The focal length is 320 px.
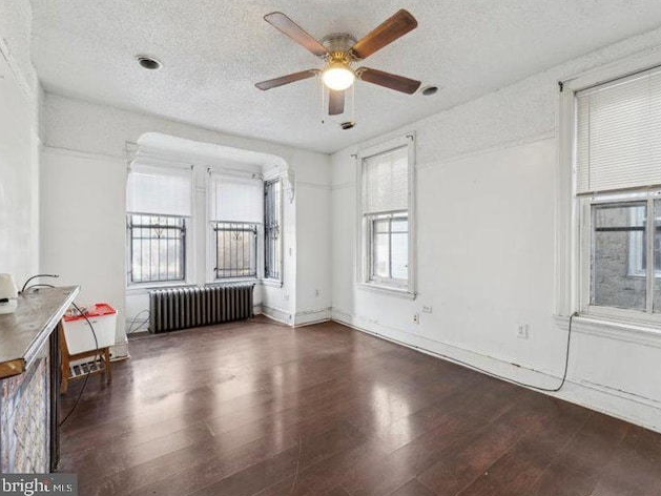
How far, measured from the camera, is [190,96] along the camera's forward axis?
327cm

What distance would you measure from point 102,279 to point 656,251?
16.5 feet

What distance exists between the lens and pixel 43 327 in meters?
1.06

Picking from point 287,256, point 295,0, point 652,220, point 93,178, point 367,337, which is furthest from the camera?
point 287,256

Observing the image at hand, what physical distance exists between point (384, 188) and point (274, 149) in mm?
1740

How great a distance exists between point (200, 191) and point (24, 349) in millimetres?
4785

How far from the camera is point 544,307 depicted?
9.29ft

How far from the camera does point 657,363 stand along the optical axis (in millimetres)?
2268

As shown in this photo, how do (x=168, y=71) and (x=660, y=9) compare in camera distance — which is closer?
(x=660, y=9)

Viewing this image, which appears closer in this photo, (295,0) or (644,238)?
(295,0)

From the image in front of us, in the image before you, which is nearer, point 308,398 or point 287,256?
point 308,398

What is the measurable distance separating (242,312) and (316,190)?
2367 mm

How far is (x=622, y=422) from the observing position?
234 centimetres

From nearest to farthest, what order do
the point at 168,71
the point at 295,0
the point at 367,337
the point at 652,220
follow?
the point at 295,0 → the point at 652,220 → the point at 168,71 → the point at 367,337

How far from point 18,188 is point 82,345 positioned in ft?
5.52

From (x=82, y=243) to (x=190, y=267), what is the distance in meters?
1.88

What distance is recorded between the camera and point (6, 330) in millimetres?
1018

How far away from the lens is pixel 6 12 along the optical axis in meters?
1.77

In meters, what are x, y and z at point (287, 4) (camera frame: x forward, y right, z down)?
(2.04, -0.27, -1.53)

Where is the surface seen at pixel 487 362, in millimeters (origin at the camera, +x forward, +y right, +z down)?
(3233, 1570, 1142)

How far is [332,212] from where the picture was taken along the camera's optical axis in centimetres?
535

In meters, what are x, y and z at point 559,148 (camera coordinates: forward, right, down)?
(2.71, 1.93, -0.84)

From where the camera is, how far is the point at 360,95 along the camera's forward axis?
3.26m
